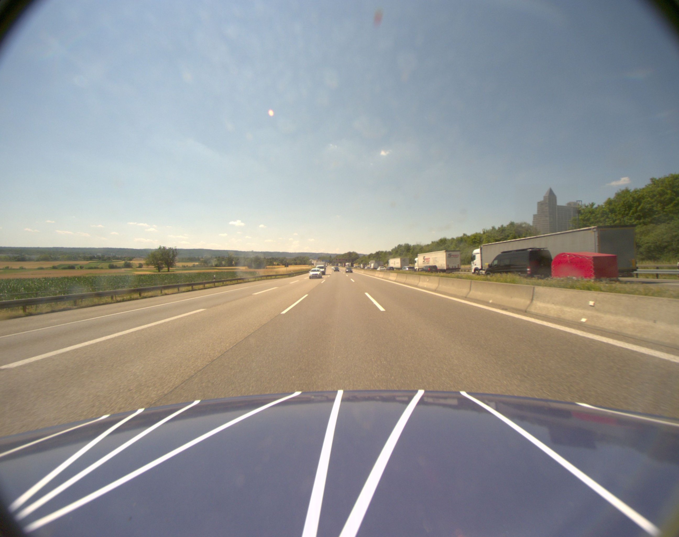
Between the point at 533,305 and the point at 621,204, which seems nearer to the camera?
the point at 533,305

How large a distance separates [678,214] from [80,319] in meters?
56.8

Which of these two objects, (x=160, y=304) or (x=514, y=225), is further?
(x=514, y=225)

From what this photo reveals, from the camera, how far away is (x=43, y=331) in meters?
7.68

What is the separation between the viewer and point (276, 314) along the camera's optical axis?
9.03 metres

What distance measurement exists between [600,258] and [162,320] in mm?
21680

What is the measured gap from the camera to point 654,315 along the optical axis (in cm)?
437

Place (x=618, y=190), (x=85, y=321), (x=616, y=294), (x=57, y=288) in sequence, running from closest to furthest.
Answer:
1. (x=616, y=294)
2. (x=85, y=321)
3. (x=57, y=288)
4. (x=618, y=190)

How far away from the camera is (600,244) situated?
16.3 m

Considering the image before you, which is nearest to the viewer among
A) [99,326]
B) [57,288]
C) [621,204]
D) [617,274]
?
[99,326]

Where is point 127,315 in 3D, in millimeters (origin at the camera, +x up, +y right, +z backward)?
(-1885, -9113, -10203)

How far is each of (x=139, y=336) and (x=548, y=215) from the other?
35911 millimetres

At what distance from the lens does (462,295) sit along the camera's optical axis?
36.4 ft

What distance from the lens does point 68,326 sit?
8428 mm

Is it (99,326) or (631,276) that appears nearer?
(99,326)

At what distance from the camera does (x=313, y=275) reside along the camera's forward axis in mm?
37085

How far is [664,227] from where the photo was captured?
1087 inches

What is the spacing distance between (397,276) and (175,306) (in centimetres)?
1902

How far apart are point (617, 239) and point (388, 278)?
17.9 metres

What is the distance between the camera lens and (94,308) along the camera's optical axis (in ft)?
42.5

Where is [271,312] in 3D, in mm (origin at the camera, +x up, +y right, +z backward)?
(-1662, -2813, -9642)

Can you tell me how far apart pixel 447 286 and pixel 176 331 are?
40.0 ft

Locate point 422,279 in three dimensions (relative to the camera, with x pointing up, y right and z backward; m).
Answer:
(-0.60, 5.85, -17.15)
